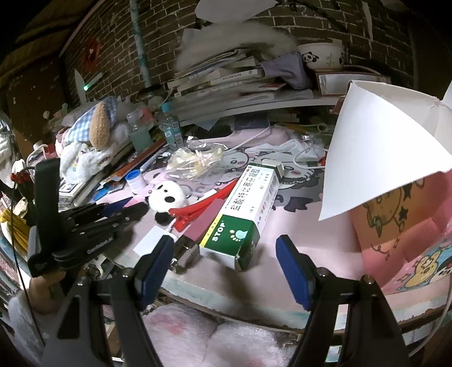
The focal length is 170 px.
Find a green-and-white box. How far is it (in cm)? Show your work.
Pixel: (249, 209)
Opposite edges: (224, 201), (265, 224)
Apparent span = √((265 - 224)² + (224 - 201)²) = 47 px
Real span ≈ 4.8 cm
Distance = focal length · real span / apparent span = 170 · 4.8 / 47 = 17.4 cm
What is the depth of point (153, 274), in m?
0.077
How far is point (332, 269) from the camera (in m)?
0.122
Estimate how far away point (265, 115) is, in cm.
35.0
